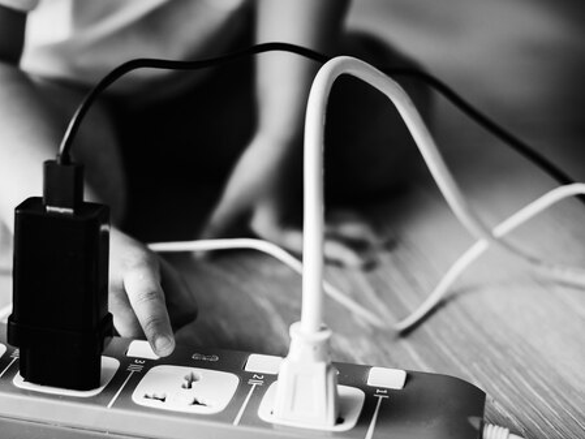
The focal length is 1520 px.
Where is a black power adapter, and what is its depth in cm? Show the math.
Pixel: (60, 283)
Edges: (60, 163), (60, 387)
Size in pixels = 387 - 163 = 224 px
Physical size: about 9.1 cm
Depth = focal length * physical size / size in pixels = 1520 * 9.1 / 224 = 61.8 cm
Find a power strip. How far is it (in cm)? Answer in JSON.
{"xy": [207, 421], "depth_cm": 61.5}
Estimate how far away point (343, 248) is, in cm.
86.4
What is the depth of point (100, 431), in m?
0.627
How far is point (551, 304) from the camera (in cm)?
80.3
